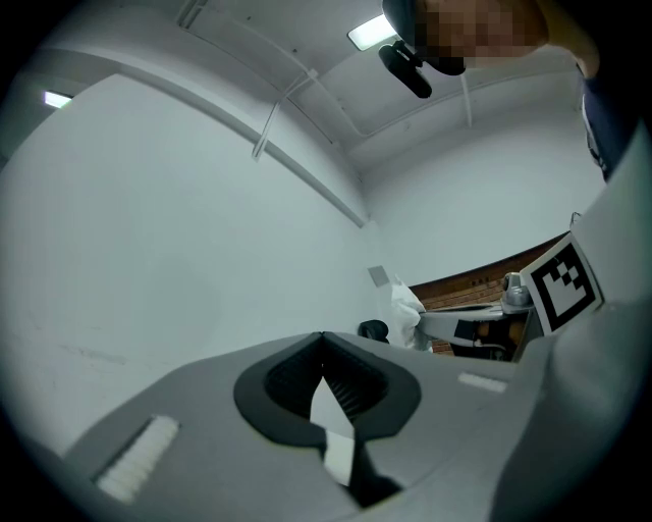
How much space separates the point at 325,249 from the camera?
98.7cm

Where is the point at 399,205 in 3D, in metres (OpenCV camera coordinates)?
(0.872, -0.621, 1.605)

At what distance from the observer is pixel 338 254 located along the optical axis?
1097 mm

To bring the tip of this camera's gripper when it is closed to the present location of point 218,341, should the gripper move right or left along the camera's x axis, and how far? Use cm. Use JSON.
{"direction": "left", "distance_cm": 33.2}

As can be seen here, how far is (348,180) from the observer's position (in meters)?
1.662

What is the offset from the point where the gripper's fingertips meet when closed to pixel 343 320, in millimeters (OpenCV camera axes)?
(116, 328, 802)

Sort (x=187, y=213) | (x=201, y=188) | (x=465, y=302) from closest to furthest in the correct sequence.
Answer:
(x=187, y=213) → (x=201, y=188) → (x=465, y=302)

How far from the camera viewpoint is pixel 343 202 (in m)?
1.319

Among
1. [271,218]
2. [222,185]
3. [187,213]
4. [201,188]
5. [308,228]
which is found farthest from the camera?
[308,228]

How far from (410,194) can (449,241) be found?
71.0 cm

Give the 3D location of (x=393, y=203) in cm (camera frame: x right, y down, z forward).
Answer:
(82.4, -66.2, 166.1)

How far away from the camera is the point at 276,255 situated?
669 mm

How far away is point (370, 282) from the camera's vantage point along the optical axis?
140.7 cm

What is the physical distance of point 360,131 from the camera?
1605 mm

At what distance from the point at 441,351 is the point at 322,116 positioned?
9.190 feet

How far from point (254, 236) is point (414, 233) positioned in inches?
58.07

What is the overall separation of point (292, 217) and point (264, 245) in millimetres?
275

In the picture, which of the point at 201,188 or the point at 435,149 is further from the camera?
the point at 435,149

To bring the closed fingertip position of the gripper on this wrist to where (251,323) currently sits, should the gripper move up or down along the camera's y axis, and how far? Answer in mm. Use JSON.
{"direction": "down", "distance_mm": 173}

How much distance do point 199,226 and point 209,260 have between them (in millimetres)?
124

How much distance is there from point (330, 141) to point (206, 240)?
1896mm

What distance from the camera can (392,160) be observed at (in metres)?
1.822

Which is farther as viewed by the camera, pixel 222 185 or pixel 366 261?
pixel 366 261

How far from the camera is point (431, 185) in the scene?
140.6 cm

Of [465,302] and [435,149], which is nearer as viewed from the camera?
[465,302]

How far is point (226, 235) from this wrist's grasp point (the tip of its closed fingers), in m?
0.560

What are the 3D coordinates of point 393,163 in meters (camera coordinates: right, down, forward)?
(0.955, -1.312, 1.794)
